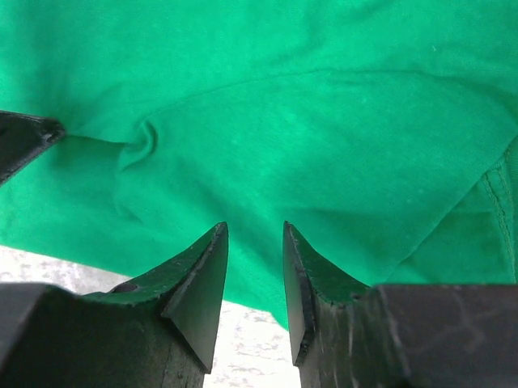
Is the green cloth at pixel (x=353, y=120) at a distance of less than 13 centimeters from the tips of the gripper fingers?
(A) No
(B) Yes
(B) Yes
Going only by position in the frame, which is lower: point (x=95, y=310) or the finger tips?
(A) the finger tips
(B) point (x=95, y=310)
(B) point (x=95, y=310)
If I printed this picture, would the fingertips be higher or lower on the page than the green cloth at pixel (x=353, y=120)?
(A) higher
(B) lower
(B) lower
